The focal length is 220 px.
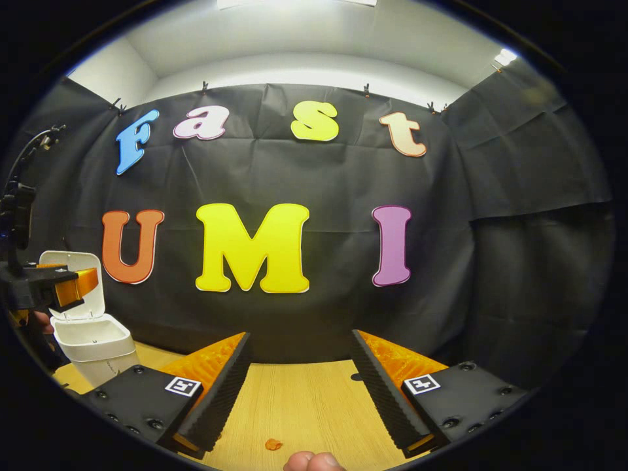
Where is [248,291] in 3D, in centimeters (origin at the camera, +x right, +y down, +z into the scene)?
(-19.6, 19.0, 58.6)

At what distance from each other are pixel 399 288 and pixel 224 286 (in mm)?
583

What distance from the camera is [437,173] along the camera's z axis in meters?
0.755

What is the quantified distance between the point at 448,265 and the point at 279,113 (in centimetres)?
95.1

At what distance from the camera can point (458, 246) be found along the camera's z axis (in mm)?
721

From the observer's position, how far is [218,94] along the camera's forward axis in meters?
0.653

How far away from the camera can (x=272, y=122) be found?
678mm

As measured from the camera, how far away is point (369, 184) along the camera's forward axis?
697 mm

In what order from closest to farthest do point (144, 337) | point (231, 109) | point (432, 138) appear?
1. point (144, 337)
2. point (231, 109)
3. point (432, 138)

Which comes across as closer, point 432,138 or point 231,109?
point 231,109

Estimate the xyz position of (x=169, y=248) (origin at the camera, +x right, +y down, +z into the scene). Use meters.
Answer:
(-0.459, 0.045, 0.554)

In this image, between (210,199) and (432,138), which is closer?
(210,199)

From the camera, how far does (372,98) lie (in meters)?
0.818

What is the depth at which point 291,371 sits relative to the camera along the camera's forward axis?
596 millimetres

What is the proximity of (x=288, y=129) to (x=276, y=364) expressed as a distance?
99.1 centimetres

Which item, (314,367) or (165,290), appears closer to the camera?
(165,290)

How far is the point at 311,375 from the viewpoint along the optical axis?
0.581 m

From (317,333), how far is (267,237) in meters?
0.400

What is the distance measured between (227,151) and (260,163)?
13.5 cm

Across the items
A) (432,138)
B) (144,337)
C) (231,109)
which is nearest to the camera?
(144,337)

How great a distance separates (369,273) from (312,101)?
0.830 m

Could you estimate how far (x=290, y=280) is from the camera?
1.989 ft

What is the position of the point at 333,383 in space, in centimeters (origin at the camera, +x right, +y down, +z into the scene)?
(7.5, 55.5, 53.0)
